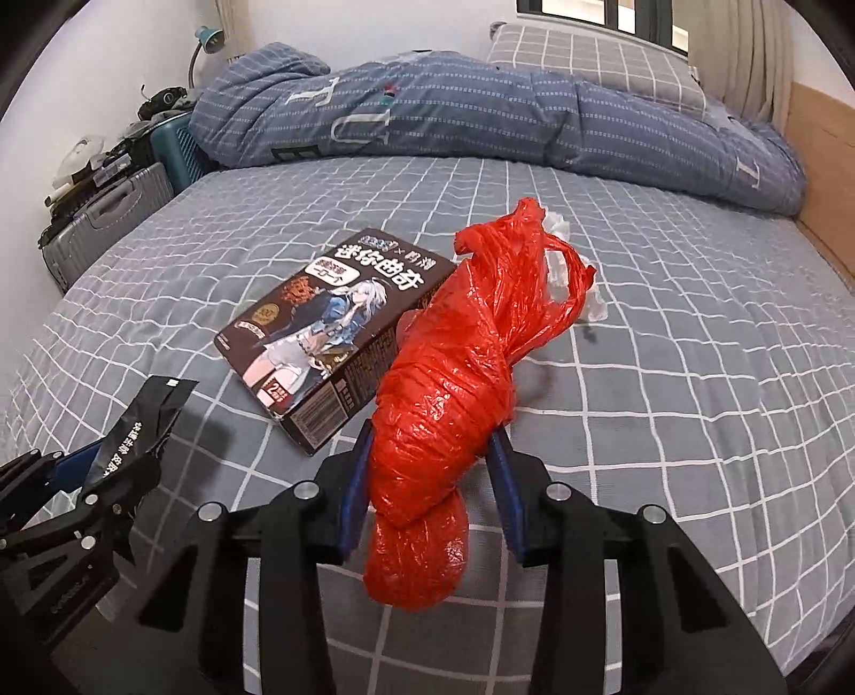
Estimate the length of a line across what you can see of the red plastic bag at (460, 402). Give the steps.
True span ≈ 4.3 cm
Endpoints: (388, 369), (506, 423)
Apparent span = sqrt((506 - 388)^2 + (423 - 369)^2) = 130 px
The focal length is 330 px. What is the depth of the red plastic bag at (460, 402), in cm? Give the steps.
Depth = focal length * true span / apparent span = 330 * 4.3 / 130 = 10.9 cm
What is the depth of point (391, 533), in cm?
9.3
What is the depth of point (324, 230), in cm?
37.2
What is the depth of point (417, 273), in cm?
20.8
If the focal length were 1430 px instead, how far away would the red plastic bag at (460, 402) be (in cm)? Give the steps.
Depth = focal length * true span / apparent span = 1430 * 4.3 / 130 = 47.3 cm
